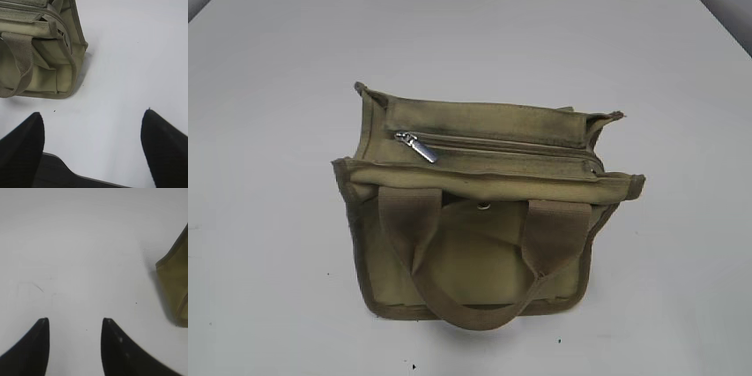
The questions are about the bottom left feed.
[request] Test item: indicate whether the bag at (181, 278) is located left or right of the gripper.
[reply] right
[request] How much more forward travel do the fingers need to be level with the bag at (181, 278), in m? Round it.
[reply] 0.26
